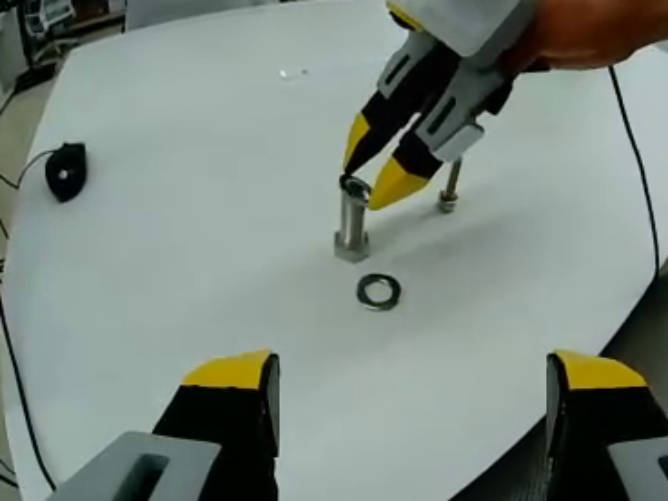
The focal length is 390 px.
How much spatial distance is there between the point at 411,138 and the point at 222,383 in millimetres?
195

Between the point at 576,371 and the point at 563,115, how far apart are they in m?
0.613

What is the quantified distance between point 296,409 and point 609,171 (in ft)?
1.613

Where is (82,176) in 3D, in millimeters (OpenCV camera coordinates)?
(-313, -73, 393)

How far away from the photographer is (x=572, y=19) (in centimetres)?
15.9

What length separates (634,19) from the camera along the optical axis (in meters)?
0.141

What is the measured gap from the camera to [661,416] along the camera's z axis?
0.192 feet

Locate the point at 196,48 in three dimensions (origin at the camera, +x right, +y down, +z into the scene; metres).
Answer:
(-0.319, -0.423, 0.721)

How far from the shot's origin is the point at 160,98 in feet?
1.789

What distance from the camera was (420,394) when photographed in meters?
0.248

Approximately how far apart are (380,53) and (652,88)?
794 mm

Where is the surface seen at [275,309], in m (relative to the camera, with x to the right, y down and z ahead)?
(-0.047, 0.046, 0.297)

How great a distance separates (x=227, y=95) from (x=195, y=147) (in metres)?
0.151

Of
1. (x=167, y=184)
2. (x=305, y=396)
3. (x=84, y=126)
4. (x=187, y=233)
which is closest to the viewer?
(x=305, y=396)

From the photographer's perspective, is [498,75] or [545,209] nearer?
[498,75]

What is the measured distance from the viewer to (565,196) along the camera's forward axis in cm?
38.8

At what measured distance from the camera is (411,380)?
256 millimetres

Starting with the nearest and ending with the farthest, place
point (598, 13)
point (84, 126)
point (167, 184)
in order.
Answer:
point (598, 13)
point (167, 184)
point (84, 126)

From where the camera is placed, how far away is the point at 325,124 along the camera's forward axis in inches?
19.15

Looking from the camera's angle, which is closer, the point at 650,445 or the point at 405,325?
the point at 650,445

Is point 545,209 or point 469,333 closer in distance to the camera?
point 469,333

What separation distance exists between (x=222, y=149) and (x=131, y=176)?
0.119 metres

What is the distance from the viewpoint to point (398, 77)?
25.0cm
